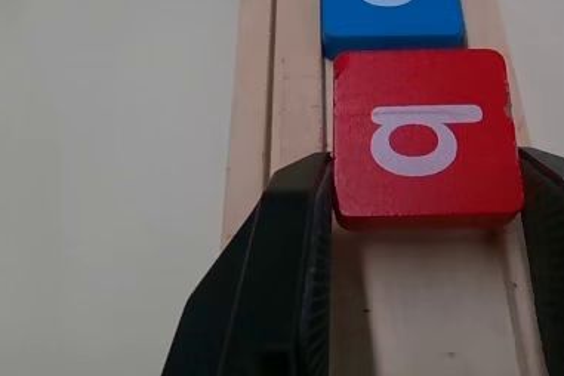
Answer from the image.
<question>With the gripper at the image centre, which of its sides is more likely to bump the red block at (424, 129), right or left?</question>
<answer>Right</answer>
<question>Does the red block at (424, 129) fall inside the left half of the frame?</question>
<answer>No</answer>
